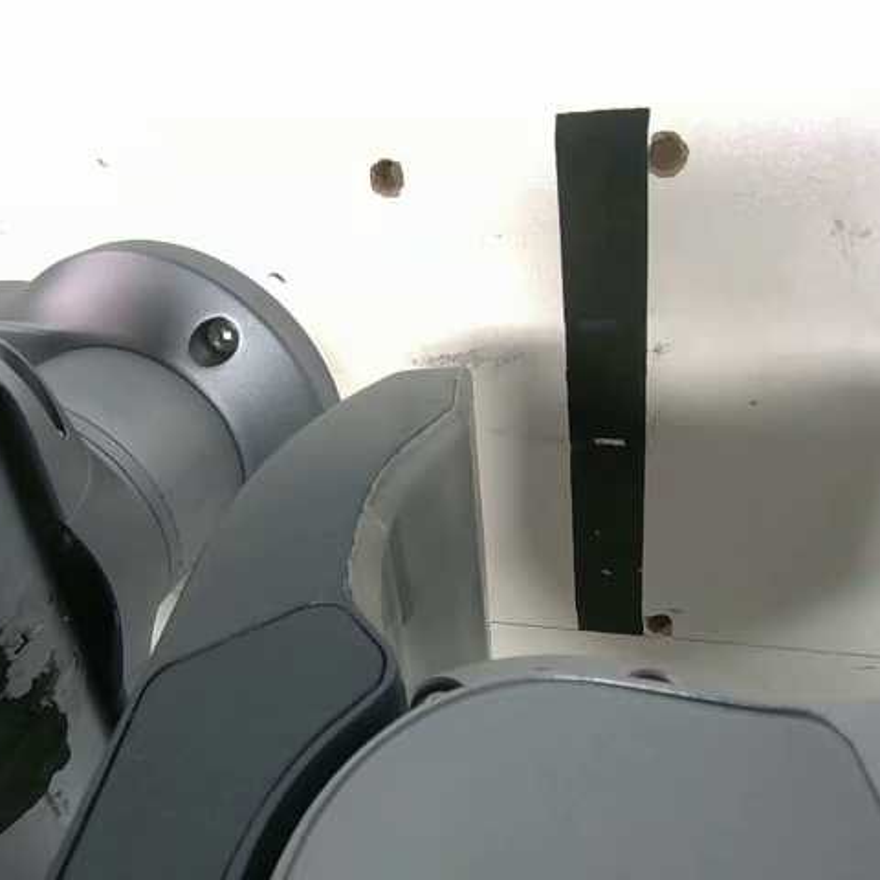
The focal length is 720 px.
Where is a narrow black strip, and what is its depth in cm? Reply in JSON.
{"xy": [602, 147], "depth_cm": 15.6}
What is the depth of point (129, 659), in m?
0.152
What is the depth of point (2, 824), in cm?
11.9
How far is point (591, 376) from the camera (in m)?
0.183
